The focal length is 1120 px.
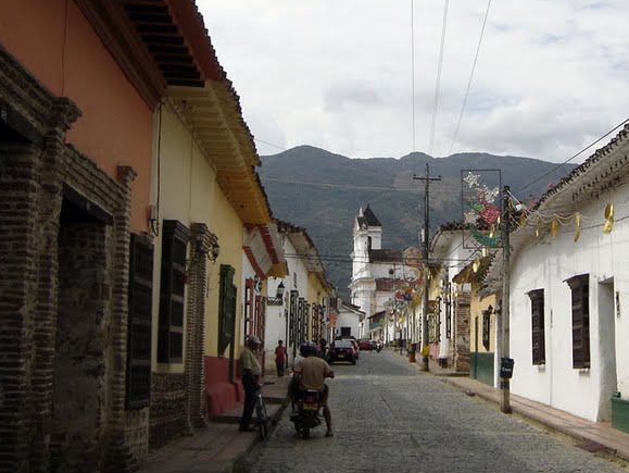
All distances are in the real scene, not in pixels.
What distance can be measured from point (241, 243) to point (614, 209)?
9.03 m

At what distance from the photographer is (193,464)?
473 inches

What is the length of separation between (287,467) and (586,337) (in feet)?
25.3

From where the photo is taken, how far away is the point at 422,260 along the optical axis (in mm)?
49692

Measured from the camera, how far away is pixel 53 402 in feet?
34.0

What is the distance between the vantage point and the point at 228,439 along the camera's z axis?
1520 centimetres

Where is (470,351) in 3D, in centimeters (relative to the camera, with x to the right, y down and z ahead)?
(563, 414, 4025)

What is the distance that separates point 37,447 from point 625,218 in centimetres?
1114

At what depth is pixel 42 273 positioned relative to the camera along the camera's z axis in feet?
28.3

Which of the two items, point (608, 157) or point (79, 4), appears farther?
point (608, 157)

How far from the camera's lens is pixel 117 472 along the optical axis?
10.7 meters

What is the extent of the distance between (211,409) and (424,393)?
1167 centimetres

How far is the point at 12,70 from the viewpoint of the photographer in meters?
7.13

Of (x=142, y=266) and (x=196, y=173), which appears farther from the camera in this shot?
(x=196, y=173)

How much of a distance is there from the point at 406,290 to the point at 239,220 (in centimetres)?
4290

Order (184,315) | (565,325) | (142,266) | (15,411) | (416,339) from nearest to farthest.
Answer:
(15,411) < (142,266) < (184,315) < (565,325) < (416,339)

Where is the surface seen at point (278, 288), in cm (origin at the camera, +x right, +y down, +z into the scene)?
(-110, 161, 3517)

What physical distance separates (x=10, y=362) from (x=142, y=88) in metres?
4.72

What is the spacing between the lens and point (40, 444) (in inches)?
321

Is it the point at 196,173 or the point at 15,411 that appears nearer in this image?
the point at 15,411

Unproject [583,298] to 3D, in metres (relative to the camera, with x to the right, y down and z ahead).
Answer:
(4.71, 1.09, 19.37)

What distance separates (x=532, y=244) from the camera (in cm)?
2478

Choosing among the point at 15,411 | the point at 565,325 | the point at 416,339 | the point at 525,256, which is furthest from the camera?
the point at 416,339
